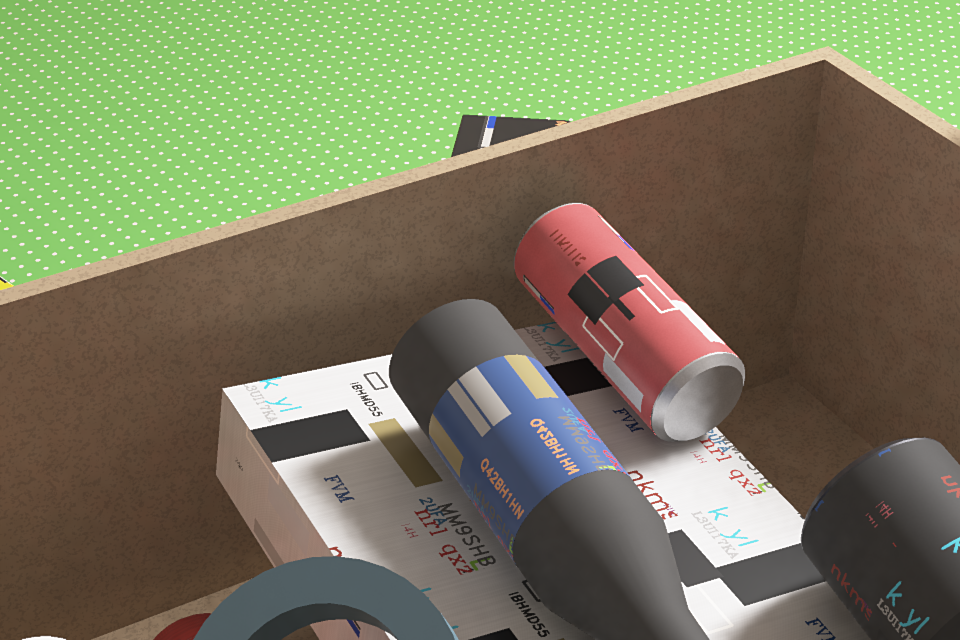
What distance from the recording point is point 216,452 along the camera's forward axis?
0.92 metres

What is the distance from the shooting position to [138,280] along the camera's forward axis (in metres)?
0.84

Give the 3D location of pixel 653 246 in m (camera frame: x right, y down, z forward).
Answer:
(0.096, -0.040, 0.999)

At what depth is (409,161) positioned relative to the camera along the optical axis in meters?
3.16

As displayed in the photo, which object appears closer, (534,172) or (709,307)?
(534,172)

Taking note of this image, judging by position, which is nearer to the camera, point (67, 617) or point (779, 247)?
point (67, 617)

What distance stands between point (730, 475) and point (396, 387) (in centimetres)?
16.4

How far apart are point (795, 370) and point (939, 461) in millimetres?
366

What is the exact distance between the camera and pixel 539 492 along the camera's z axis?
2.410 ft

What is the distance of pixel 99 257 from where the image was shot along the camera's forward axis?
2.92 metres

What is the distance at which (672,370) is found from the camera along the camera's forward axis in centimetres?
83.4

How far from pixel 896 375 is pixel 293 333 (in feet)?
1.14

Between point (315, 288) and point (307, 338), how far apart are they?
0.03 metres

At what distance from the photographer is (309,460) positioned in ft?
2.67

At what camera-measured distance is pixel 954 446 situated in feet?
3.25

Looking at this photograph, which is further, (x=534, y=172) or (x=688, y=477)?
(x=534, y=172)

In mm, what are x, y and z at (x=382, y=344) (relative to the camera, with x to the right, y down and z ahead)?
(-50, 13, 936)
